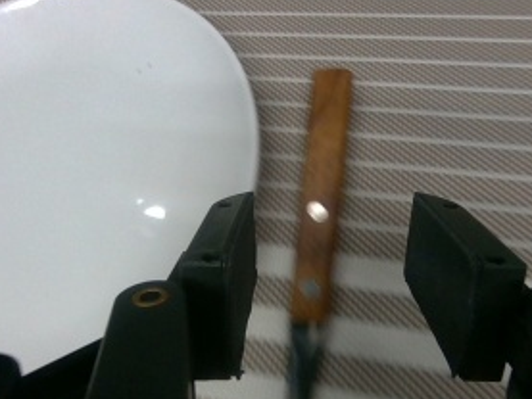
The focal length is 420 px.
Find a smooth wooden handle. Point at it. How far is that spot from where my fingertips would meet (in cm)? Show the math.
Where the fingertips would meet: at (324, 233), depth ≈ 11.2 cm
Smooth wooden handle: at (321, 196), depth ≈ 15.5 cm
Ahead = object depth − fingertip depth = 15.5 − 11.2 = 4.3 cm
Right of the fingertips ≈ 0.2 cm
Down from the fingertips ≈ -1.1 cm
Straight-line distance = √(ahead² + right² + down²) = √(4.3² + 0.2² + (-1.1)²) = 4.4 cm
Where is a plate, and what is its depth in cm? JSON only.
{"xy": [72, 123], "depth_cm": 19.1}
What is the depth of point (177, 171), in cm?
17.2
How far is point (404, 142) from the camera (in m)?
0.164
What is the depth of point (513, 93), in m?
0.164
